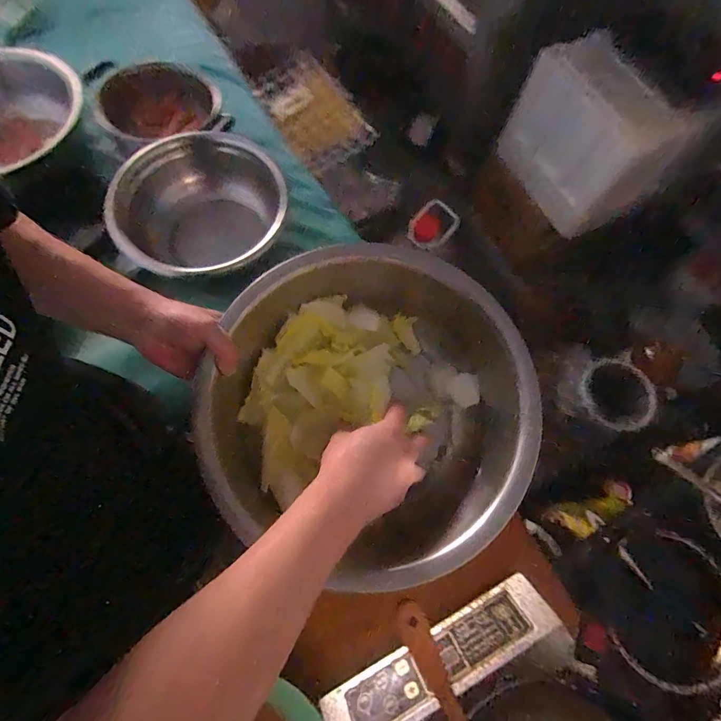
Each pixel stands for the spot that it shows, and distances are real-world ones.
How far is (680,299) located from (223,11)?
1.967m

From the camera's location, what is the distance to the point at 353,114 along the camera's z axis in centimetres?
129.6

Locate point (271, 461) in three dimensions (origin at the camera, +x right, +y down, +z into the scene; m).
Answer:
(-0.097, 0.111, 0.430)

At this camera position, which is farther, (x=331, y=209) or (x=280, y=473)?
(x=331, y=209)

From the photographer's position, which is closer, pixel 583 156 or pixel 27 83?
pixel 27 83

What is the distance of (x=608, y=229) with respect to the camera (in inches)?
47.66

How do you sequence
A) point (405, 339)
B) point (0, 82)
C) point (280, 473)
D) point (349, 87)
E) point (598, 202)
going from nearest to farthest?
point (280, 473) → point (405, 339) → point (0, 82) → point (598, 202) → point (349, 87)

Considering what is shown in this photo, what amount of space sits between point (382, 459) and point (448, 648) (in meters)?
0.386

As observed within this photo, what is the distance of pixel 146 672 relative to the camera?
0.827 feet

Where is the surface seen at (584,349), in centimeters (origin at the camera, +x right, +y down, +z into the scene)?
(73.2, -3.5, 129.1)

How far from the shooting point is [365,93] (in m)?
1.351

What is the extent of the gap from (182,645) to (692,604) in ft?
2.614

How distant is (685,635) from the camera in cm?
63.4

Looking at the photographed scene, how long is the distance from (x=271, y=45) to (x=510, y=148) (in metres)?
0.975

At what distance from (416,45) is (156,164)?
798 mm

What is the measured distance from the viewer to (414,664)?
1.825 feet

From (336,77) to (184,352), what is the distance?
4.516 ft

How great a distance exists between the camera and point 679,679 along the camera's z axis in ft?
1.990

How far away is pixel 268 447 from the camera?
437 mm

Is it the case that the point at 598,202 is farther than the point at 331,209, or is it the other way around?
the point at 598,202

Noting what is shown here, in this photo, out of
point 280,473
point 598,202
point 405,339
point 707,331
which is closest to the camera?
point 280,473

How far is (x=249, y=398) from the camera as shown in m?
0.453

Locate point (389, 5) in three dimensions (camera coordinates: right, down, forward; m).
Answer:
(0.081, -0.990, 1.098)
